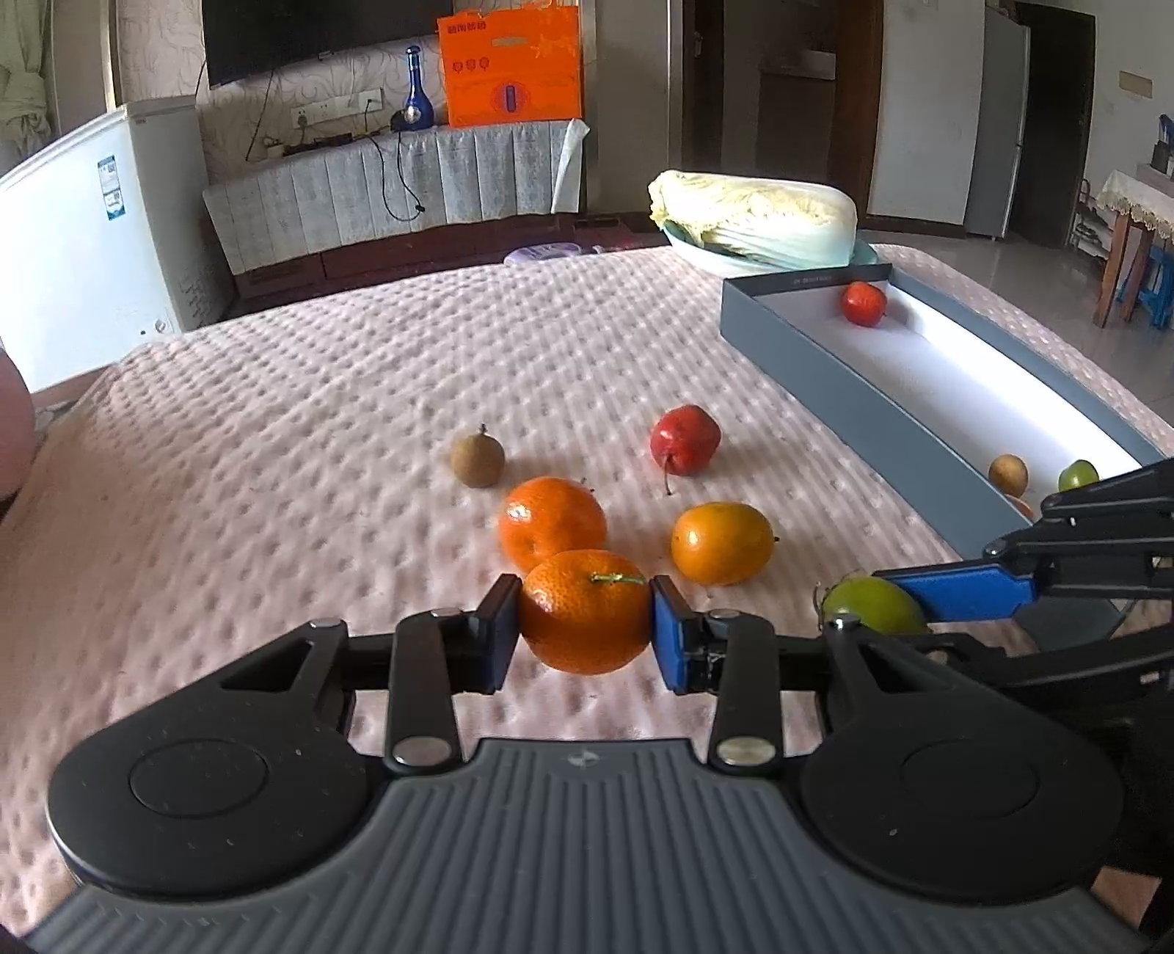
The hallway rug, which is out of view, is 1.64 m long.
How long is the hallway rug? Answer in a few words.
1.64 m long
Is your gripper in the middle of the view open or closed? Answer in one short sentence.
It is closed around a piece of fruit.
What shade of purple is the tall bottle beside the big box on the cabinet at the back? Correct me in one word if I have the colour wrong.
Blue
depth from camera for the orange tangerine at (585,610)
Somewhere near 0.137 m.
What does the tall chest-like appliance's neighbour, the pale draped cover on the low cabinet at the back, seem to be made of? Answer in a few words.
Pale grey fabric
